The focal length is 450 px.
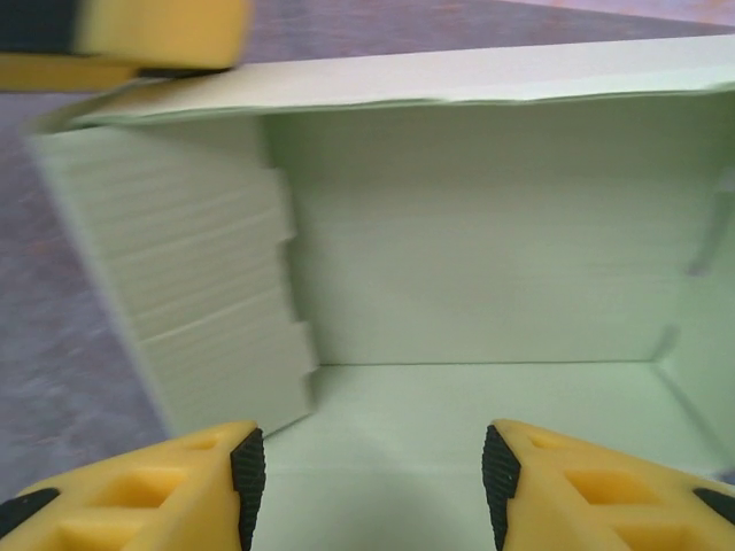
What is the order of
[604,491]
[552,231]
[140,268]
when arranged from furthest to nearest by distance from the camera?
[552,231], [140,268], [604,491]

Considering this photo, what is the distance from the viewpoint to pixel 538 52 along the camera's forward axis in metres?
0.103

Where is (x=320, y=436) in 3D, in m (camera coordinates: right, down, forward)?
(-0.016, 0.052, 0.142)

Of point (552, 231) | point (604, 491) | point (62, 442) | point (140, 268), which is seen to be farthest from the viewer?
point (62, 442)

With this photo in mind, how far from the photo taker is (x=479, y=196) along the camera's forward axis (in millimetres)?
121

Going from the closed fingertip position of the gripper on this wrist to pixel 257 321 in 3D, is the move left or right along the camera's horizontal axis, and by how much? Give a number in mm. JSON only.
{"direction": "left", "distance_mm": 31}

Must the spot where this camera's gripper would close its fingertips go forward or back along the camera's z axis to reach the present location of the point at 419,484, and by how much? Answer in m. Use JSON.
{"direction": "forward", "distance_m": 0.036}

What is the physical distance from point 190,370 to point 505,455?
0.078m

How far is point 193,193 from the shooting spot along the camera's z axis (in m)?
0.093

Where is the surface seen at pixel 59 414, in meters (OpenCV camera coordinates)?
(-0.108, 0.049, 0.153)

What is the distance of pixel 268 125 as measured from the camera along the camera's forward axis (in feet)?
0.358

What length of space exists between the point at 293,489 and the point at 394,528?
0.031m

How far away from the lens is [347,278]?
0.449 ft

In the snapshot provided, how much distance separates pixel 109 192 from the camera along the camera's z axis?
8.4cm

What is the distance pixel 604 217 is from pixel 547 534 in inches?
3.50

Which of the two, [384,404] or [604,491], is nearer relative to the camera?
[604,491]

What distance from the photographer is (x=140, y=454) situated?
73mm

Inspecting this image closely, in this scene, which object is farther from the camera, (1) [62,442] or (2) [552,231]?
(1) [62,442]

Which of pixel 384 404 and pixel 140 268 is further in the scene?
pixel 384 404

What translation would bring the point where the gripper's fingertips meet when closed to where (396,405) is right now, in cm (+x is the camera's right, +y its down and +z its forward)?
(0.8, 0.9, 5.4)

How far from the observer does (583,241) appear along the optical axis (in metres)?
0.128

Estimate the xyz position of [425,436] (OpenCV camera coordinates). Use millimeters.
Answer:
(17, 51, 139)

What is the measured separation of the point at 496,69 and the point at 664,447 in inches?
4.68

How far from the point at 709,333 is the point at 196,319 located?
0.470 feet

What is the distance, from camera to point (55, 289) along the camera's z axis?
0.201 m

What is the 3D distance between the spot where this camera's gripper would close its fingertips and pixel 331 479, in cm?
4.8

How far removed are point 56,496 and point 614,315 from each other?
14.7cm
